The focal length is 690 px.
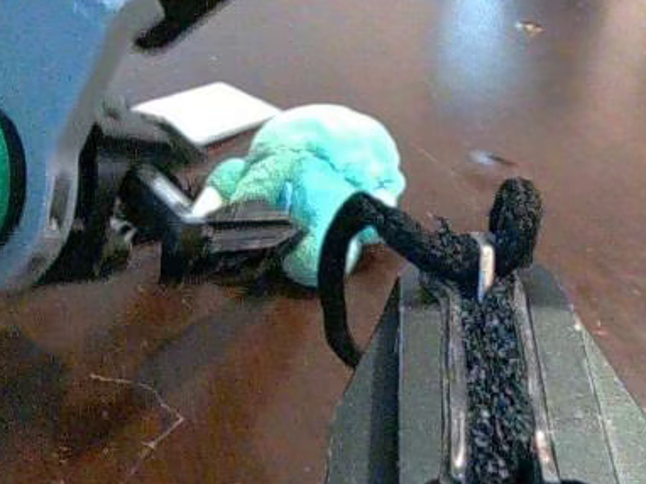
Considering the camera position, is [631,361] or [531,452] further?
[631,361]

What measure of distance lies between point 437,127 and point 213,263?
0.644ft

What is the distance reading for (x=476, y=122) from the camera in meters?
0.401

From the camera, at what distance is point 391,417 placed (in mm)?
76

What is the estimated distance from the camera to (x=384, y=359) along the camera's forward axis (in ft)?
0.272

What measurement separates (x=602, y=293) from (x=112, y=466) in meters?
0.195

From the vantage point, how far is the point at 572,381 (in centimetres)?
7.5

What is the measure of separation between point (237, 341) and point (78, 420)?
2.29 inches

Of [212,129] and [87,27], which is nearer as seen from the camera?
[87,27]

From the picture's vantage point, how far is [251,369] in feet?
0.830

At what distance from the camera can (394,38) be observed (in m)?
0.506

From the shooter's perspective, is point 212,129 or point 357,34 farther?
point 357,34

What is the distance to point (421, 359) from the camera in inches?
3.11

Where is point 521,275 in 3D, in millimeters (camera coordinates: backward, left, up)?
(-91, -27, -4)

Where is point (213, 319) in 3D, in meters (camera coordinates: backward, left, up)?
(-0.273, 0.041, -0.029)

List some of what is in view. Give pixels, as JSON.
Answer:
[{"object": "black looped cord", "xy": [415, 242]}]

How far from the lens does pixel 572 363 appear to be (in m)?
0.077

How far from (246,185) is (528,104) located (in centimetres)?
22.6
